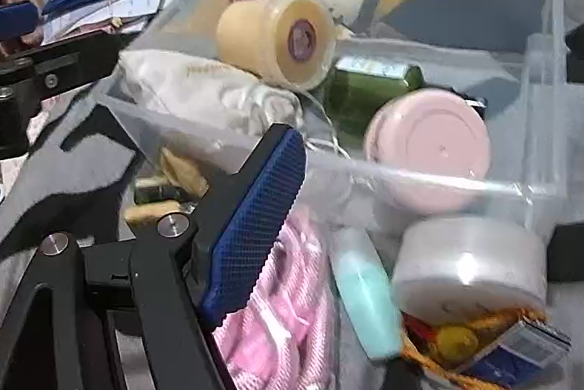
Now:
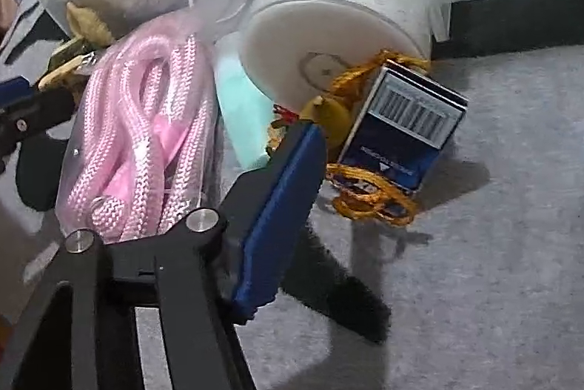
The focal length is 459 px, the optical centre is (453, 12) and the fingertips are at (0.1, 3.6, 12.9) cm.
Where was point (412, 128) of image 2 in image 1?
[528, 356]
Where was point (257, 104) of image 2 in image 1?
[380, 304]
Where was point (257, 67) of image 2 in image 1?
[402, 298]
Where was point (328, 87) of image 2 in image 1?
[465, 320]
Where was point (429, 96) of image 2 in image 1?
[548, 341]
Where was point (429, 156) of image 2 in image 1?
[534, 370]
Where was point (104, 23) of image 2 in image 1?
[204, 178]
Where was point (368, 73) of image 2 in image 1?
[507, 324]
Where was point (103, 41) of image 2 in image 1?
[200, 193]
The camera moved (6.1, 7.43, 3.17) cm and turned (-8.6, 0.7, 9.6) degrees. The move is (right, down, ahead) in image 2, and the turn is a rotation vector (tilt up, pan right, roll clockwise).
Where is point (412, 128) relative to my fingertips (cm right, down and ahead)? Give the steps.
In image 1: (528, 356)
Lens distortion: too large to triangulate
Depth ≈ 13.2 cm
Right of the camera = (x - centre x) · depth / focal length = (412 - 453) · 13.2 / 459 = -1.2 cm
Down from the camera = (y - centre y) · depth / focal length = (128 - 12) · 13.2 / 459 = 3.3 cm
Offset = (right, down, depth) - fingertips = (-1.2, 3.3, 13.2) - (0.1, 3.6, 12.9) = (-1.3, -0.3, 0.3) cm
Between the fingers? yes
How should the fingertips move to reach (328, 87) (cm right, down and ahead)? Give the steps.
In image 1: (465, 320)
Lens distortion: too large to triangulate
Depth ≈ 14.6 cm
Right of the camera = (x - centre x) · depth / focal length = (328 - 453) · 14.6 / 459 = -4.0 cm
Down from the camera = (y - centre y) · depth / focal length = (87 - 12) · 14.6 / 459 = 2.4 cm
Offset = (right, down, depth) - fingertips = (-4.0, 2.4, 14.6) - (0.1, 3.6, 12.9) = (-4.1, -1.2, 1.7) cm
Between the fingers? no
